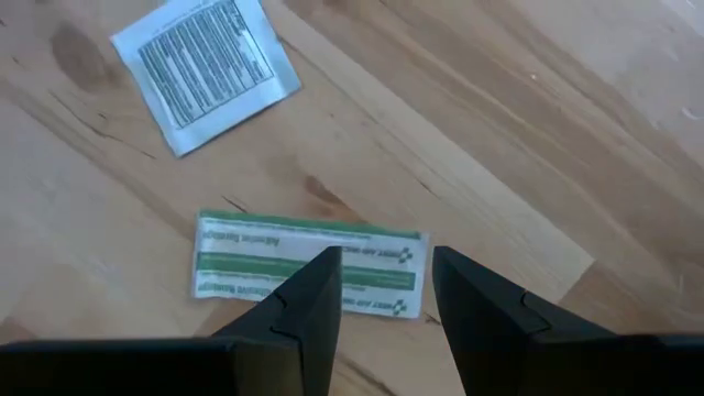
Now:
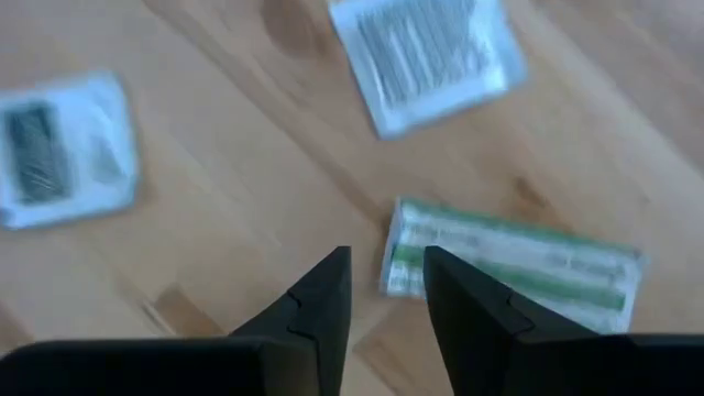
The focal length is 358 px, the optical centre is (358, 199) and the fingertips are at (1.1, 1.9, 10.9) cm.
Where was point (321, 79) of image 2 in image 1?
[117, 109]
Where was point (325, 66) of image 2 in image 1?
[118, 96]
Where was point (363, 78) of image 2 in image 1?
[152, 103]
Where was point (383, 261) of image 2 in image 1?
[192, 269]
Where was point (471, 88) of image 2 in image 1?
[251, 100]
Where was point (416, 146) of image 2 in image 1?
[210, 161]
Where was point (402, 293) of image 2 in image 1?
[214, 296]
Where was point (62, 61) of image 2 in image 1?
out of view
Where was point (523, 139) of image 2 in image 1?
[306, 141]
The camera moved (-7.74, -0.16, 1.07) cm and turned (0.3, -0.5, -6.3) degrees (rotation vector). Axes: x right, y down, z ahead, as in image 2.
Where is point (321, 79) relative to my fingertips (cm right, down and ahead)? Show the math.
Same point in image 1: (117, 109)
Lens distortion: small
Without the rotation = (117, 109) rotated by (-0.3, 0.5, 6.3) degrees = (133, 86)
Shift in x = 133 − 321 = -188 px
Pixels from centre = 133 − 358 = -225 px
Depth = (focal length × move right − pixels from centre × move ahead) ÷ shift = (358 × (-7.74) − (-225) × 1.07) ÷ (-188) = (-2770.92 − (-240.75)) ÷ (-188) = -2530.17 ÷ (-188) = 13.5 cm
Right of the camera = (x − centre x) × depth ÷ focal length = (321 − 358) × 13.5 ÷ 358 = -1.4 cm
Down from the camera = (y − centre y) × depth ÷ focal length = (79 − 199) × 13.5 ÷ 358 = -4.5 cm
From the fingertips = (right, down, depth) − fingertips = (-1.4, -4.5, 13.5) − (1.1, 1.9, 10.9) = (-2.5, -6.4, 2.6) cm
Between the fingers? no
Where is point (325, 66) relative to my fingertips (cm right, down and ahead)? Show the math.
Same point in image 1: (118, 96)
Lens distortion: small
Without the rotation = (118, 96) rotated by (-0.3, 0.5, 6.3) degrees = (135, 73)
Shift in x = 135 − 325 = -190 px
Pixels from centre = 135 − 358 = -223 px
Depth = (focal length × move right − pixels from centre × move ahead) ÷ shift = (358 × (-7.74) − (-223) × 1.07) ÷ (-190) = (-2770.92 − (-238.61)) ÷ (-190) = -2532.31 ÷ (-190) = 13.3 cm
Right of the camera = (x − centre x) × depth ÷ focal length = (325 − 358) × 13.3 ÷ 358 = -1.2 cm
Down from the camera = (y − centre y) × depth ÷ focal length = (66 − 199) × 13.3 ÷ 358 = -4.9 cm
From the fingertips = (right, down, depth) − fingertips = (-1.2, -4.9, 13.3) − (1.1, 1.9, 10.9) = (-2.3, -6.8, 2.4) cm
Between the fingers? no
